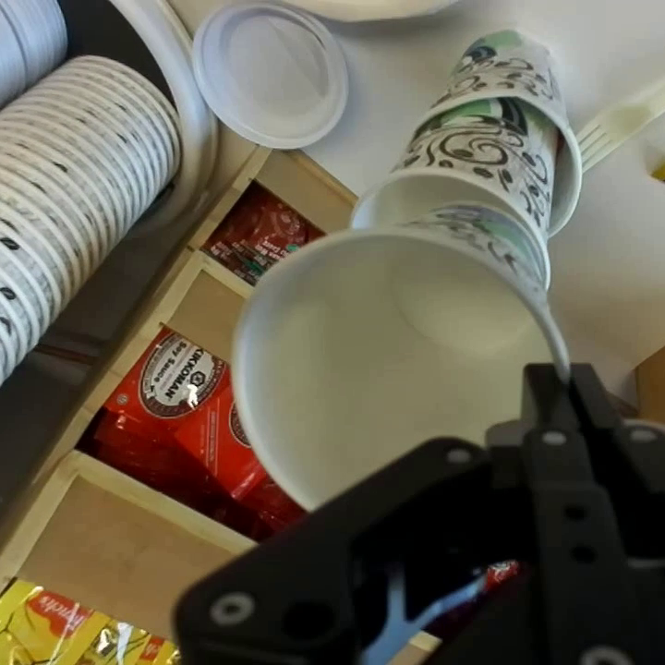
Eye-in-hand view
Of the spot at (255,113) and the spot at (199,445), the spot at (255,113) is lower.
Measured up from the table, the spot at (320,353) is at 27 centimetres.
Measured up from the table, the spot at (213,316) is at 15 centimetres.
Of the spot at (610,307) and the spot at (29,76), the spot at (29,76) is higher.
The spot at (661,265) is 0 centimetres above the table.
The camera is 39 centimetres above the table.
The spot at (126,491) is 27 centimetres above the table.
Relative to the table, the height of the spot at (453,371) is 25 centimetres.
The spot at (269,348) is 28 centimetres above the table.
